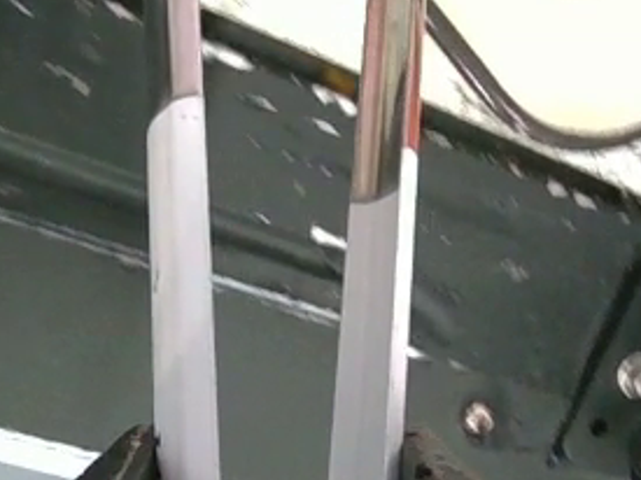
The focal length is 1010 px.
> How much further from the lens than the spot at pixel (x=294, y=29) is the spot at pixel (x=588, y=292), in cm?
4 centimetres
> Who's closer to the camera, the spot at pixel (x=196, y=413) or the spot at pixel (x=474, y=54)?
the spot at pixel (x=196, y=413)
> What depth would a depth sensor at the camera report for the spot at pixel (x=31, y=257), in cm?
27 centimetres
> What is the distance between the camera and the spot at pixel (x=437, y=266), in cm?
30 centimetres
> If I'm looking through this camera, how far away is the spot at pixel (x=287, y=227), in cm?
29 centimetres
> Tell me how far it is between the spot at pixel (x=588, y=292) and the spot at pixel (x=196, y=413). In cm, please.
22 centimetres
